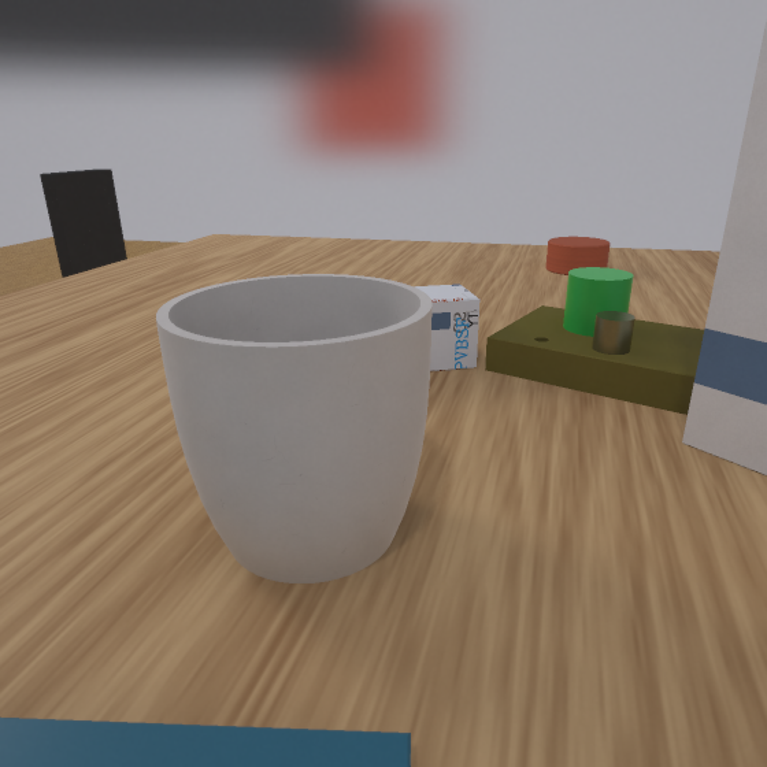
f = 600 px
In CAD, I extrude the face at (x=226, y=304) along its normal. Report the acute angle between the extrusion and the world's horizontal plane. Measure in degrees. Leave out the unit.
0
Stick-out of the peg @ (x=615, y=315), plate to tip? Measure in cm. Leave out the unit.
1.5
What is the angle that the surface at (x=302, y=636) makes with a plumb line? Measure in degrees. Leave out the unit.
90
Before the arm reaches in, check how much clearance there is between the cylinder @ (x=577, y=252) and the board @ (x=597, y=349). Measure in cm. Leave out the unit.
15.7
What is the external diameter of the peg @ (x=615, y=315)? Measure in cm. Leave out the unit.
1.6
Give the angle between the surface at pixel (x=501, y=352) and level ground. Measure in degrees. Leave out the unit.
90
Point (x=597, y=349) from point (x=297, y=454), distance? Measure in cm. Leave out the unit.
17.4
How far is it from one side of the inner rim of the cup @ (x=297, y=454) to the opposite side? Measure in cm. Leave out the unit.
6.1
